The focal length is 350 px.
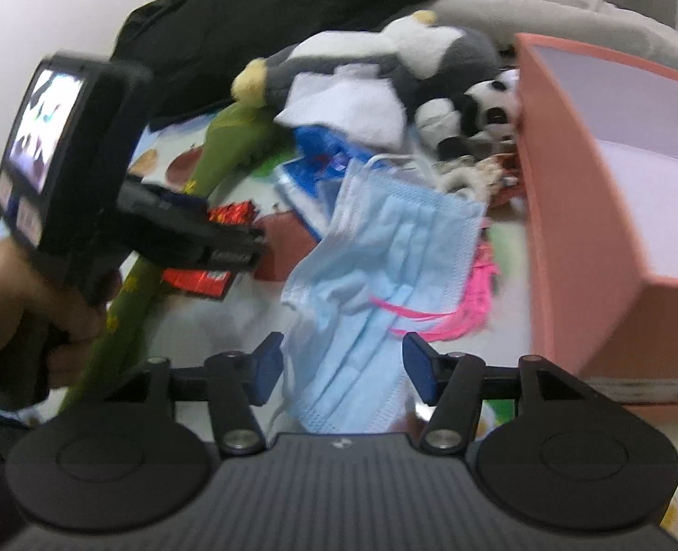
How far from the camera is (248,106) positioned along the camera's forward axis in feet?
1.166

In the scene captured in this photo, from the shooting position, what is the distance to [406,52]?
1.078 feet

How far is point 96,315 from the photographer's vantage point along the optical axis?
0.499 ft

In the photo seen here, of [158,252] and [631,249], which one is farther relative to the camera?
[158,252]

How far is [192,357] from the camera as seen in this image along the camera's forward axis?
226 mm

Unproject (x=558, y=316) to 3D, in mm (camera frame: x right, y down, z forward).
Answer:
(110, 22, 147)

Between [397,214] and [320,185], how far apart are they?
6.4 centimetres

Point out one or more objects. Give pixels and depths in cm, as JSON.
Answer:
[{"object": "pink box", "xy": [594, 193], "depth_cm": 11.1}, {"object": "pink tassel", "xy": [468, 305], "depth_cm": 20.5}, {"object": "red packet", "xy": [204, 281], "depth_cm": 25.6}, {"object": "pale blue face mask", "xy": [385, 258], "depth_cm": 21.2}]

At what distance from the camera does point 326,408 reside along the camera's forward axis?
0.603 ft

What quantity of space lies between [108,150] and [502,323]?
0.759 ft

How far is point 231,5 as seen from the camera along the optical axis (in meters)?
0.447

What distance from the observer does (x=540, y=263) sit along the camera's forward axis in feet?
0.615

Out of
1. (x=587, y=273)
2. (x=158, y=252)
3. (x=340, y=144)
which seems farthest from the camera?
(x=340, y=144)

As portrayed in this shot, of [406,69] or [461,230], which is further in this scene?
[406,69]

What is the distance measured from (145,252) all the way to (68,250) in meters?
0.046

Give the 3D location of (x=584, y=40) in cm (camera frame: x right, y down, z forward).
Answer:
(47.0, -44.2, 41.4)

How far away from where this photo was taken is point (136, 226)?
0.145 meters

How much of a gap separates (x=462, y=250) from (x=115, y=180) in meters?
0.195
